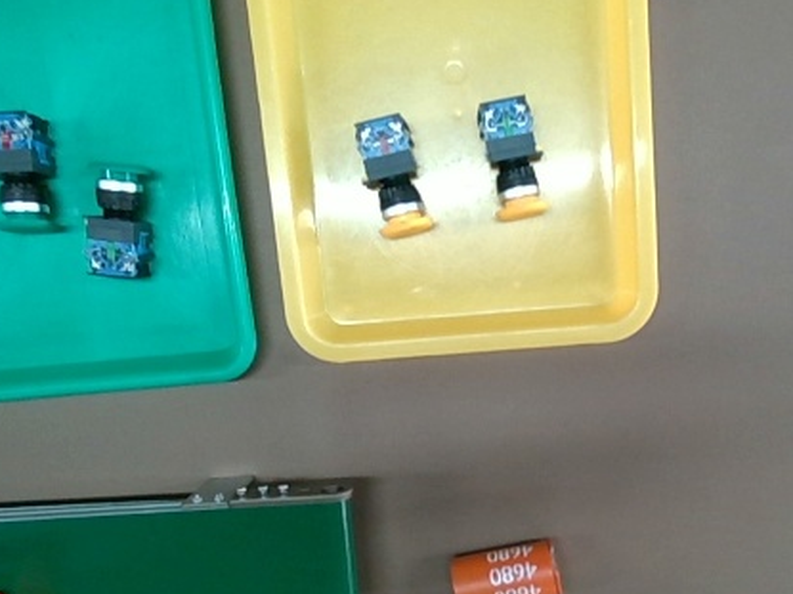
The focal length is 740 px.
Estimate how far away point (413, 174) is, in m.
0.531
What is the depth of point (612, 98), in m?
0.523
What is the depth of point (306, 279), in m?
0.533
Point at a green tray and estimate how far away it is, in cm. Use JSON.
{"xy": [73, 363], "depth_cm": 55.0}
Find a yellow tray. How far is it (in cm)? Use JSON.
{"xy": [474, 327], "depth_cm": 54.4}
